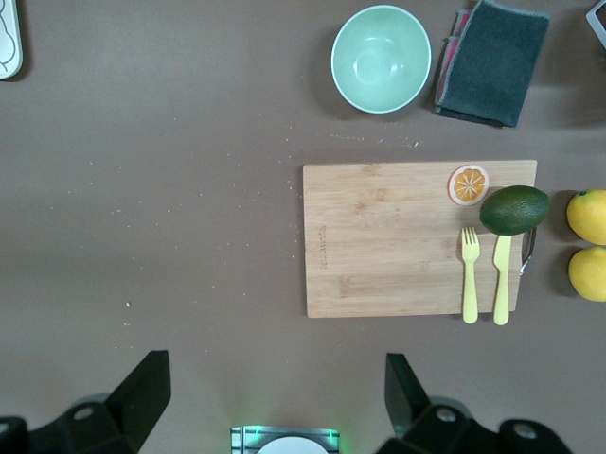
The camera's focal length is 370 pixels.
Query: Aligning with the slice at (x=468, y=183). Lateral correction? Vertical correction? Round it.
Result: 10 in right and 3 in up
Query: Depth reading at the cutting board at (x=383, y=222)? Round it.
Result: about 21 in
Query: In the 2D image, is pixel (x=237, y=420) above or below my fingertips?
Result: below
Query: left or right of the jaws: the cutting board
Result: right
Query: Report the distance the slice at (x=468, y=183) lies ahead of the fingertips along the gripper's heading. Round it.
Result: about 14 in
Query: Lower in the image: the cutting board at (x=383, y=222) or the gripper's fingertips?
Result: the gripper's fingertips
